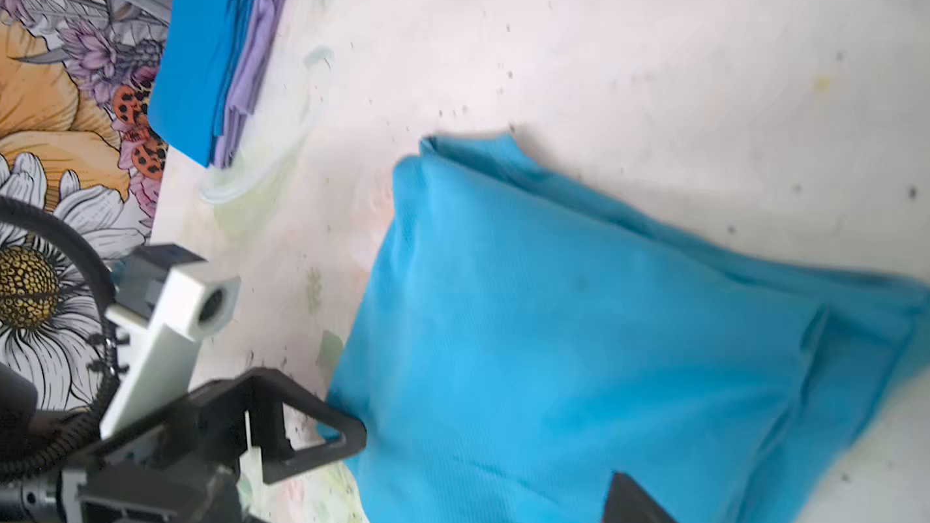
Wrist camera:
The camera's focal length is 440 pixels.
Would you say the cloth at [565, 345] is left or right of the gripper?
Right, judging by the image.
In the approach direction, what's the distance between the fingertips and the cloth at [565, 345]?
The cloth at [565, 345] is 76 millimeters ahead.
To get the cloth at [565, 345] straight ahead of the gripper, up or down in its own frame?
The gripper should go down.
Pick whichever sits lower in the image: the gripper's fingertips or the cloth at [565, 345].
In the image, the gripper's fingertips appear lower than the cloth at [565, 345].
